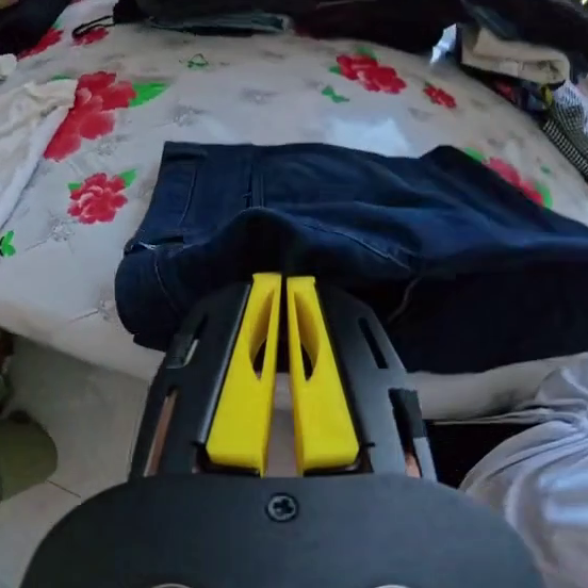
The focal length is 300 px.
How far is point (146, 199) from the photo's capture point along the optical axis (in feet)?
1.291

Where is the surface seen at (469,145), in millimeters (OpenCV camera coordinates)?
(422, -348, 588)

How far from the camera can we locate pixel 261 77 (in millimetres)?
525

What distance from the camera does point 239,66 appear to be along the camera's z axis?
0.527 m

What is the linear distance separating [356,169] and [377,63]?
1.664 feet

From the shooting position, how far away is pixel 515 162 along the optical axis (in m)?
0.614

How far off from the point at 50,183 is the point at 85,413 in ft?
3.874

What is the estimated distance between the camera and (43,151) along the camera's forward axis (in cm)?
37.5

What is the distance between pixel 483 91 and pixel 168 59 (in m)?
0.944

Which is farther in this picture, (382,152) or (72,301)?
(382,152)

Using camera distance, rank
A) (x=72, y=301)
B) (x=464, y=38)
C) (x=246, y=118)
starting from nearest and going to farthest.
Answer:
(x=72, y=301) < (x=246, y=118) < (x=464, y=38)

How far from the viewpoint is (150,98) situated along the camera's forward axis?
1.497 feet

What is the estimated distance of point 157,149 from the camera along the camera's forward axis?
424 mm

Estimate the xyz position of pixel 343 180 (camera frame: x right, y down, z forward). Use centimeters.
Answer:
(6.9, -15.7, 39.3)

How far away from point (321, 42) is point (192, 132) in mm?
500

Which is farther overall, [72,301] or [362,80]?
[362,80]

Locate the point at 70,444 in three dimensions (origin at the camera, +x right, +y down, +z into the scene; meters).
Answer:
(-1.015, 0.709, 1.052)

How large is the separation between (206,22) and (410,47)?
0.605 m

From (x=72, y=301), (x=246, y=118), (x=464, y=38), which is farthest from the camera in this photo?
(x=464, y=38)

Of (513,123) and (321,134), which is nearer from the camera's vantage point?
(321,134)

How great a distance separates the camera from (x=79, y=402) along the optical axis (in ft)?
3.698

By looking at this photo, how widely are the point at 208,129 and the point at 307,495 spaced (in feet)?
1.756

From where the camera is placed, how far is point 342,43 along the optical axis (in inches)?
25.17
